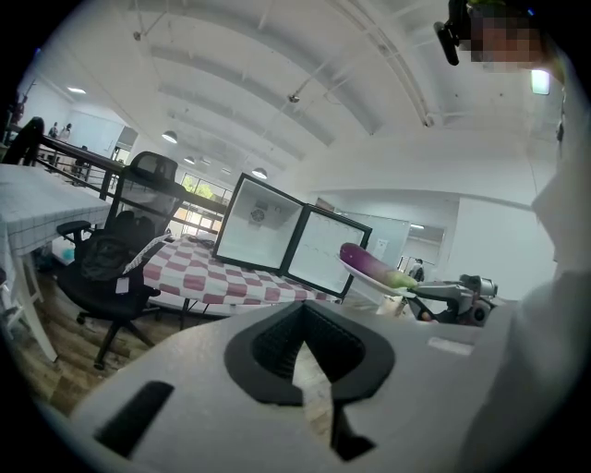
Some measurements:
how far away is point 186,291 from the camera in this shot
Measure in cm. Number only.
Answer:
45.4
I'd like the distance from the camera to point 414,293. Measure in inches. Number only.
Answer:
6.7
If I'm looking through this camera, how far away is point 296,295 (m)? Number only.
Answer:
0.765
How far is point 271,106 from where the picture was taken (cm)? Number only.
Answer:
266.4
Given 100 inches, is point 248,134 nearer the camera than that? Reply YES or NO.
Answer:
NO
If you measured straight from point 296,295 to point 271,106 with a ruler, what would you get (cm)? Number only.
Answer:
403.5
